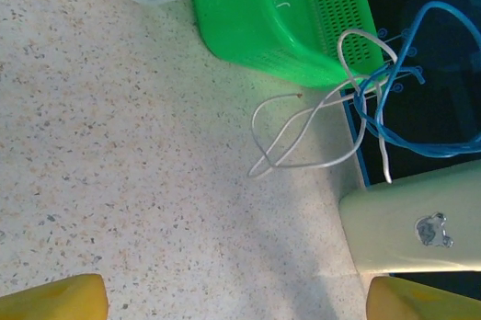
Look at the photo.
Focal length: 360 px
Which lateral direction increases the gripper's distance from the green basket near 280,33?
Left.
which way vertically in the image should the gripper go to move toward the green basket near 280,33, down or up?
Up.
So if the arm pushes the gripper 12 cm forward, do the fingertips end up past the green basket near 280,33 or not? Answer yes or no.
No.
